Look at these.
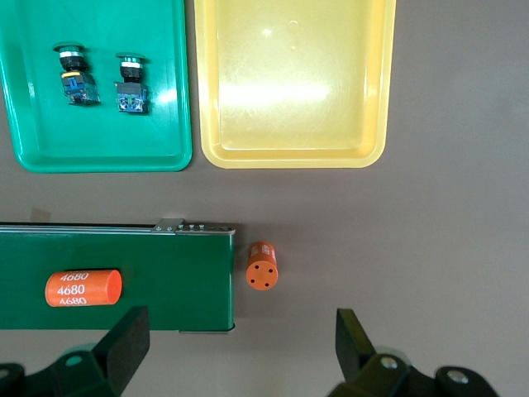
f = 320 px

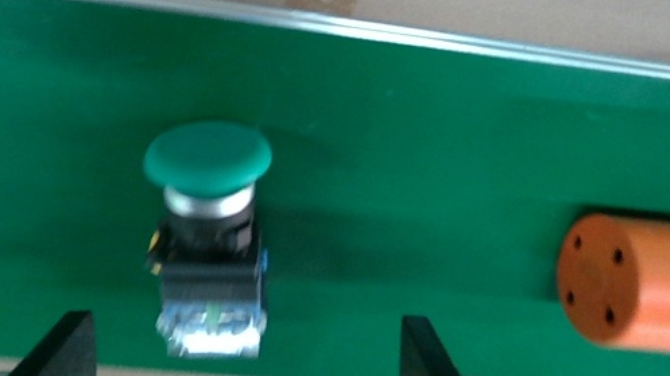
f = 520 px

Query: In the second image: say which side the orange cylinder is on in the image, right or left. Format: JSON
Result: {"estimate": "right"}
